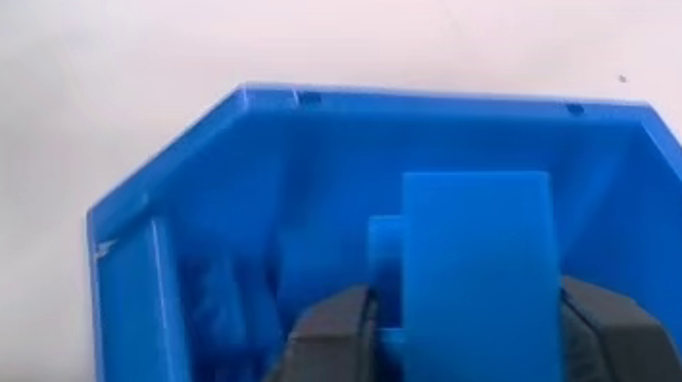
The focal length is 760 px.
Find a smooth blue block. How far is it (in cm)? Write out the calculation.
Pixel: (477, 285)
Endpoints: (402, 291), (558, 291)
Size in the image = 558 - 402 = 156 px
Actual size: about 1.8 cm
Depth = focal length * actual size / size in the image = 760 * 1.8 / 156 = 8.8 cm
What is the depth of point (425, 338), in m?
0.086
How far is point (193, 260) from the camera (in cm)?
21.1
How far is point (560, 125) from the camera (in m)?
0.227
